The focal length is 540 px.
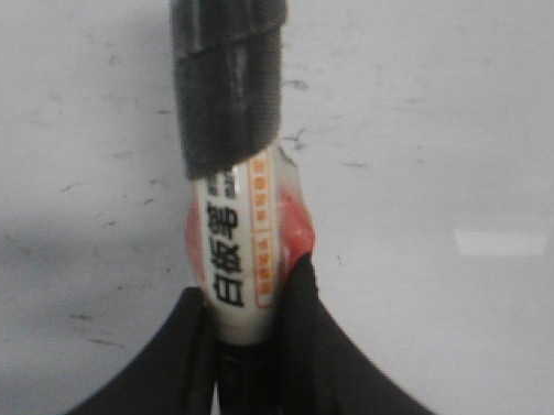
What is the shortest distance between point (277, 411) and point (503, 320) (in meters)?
0.113

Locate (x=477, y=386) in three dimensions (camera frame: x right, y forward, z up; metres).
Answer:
(0.079, 0.219, -0.071)

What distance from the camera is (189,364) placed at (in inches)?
3.48

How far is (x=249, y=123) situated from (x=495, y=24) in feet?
0.277

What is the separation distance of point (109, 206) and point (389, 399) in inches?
4.65

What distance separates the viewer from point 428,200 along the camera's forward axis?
170mm

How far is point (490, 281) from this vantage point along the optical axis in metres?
0.187

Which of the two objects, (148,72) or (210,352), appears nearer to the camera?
(210,352)

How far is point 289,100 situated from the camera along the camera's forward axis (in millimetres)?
152

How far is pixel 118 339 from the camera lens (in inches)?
7.88

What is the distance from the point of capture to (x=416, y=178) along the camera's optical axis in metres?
0.165

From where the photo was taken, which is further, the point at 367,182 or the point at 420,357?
the point at 420,357

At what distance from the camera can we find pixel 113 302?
19.0cm

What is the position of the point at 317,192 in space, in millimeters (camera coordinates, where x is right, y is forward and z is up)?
(13, 167, 5)

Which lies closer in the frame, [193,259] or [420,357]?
[193,259]

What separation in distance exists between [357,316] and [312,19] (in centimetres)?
10.6

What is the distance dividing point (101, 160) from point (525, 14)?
123mm

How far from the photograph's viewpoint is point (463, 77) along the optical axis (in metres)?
0.149

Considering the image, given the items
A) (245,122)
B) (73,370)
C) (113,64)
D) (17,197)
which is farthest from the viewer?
(73,370)

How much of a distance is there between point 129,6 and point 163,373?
98mm

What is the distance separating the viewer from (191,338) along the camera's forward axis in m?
0.095

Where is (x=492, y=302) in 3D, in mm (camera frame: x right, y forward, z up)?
(75, 193, -33)

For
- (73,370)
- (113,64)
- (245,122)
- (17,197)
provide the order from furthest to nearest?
(73,370), (17,197), (113,64), (245,122)
